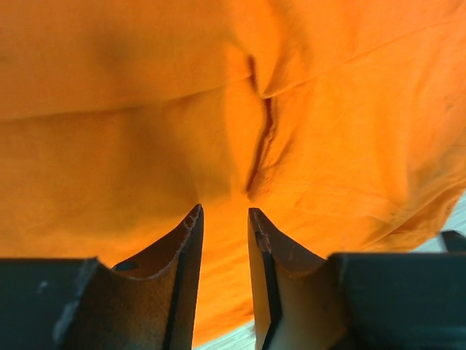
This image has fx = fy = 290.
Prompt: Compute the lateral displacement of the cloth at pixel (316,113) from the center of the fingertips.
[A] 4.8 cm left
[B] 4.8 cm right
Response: B

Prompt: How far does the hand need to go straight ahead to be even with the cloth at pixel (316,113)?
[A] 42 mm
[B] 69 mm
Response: A

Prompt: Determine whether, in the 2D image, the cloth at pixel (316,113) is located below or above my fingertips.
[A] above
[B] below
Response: A

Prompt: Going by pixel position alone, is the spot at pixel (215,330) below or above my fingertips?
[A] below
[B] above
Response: A

